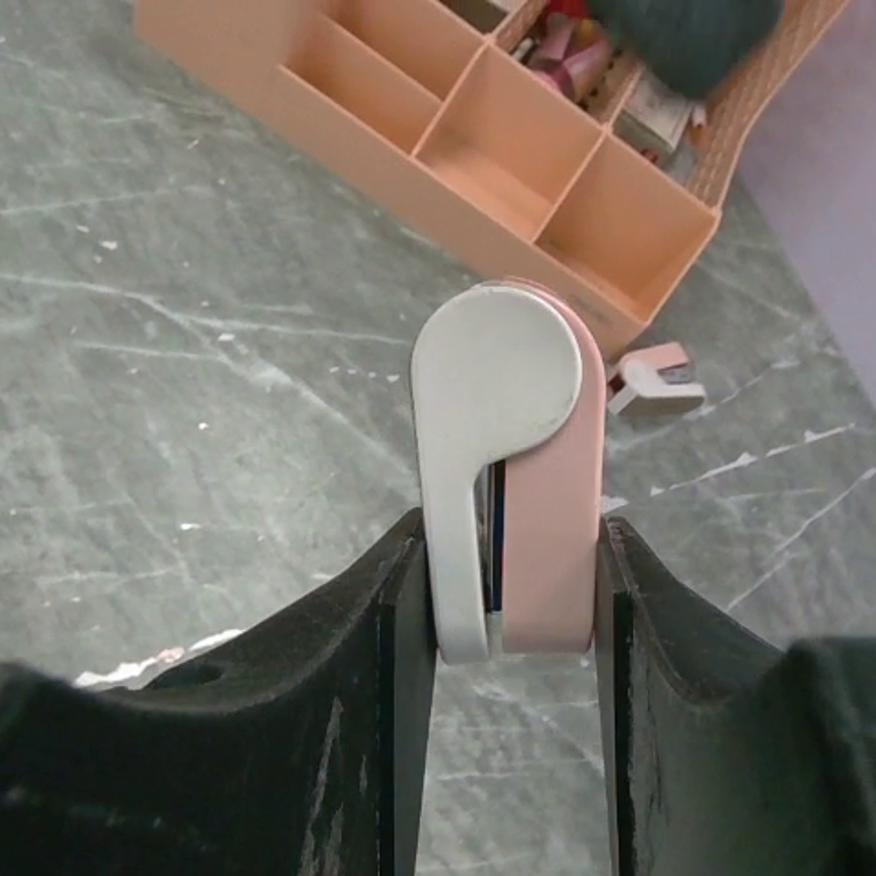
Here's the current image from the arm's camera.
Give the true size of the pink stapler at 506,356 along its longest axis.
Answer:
6.1 cm.
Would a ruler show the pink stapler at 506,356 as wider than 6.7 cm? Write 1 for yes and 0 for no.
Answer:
0
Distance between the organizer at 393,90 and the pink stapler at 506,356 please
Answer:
36.4 cm.
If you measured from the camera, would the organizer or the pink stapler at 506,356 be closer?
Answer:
The pink stapler.
